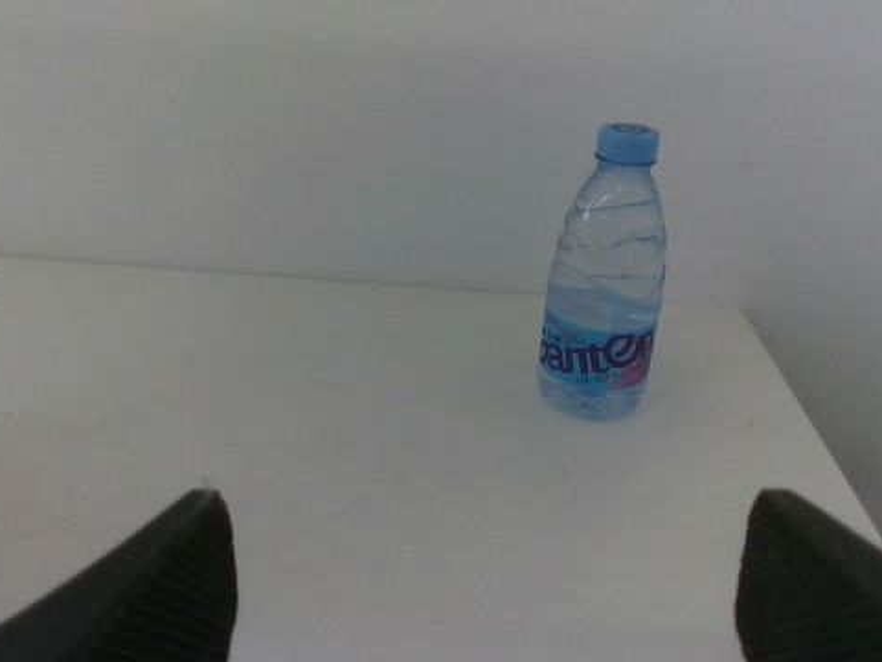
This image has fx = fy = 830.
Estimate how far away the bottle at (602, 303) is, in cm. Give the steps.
Real size ≈ 16.8 cm
Edge pixels: (587, 418), (627, 123)
Apparent size = sqrt((627 - 587)^2 + (418 - 123)^2) = 298 px
Distance = focal length * real size / apparent size = 830 * 16.8 / 298 = 46.8 cm
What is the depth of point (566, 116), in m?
0.591
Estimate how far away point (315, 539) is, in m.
0.385
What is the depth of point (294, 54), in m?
0.581
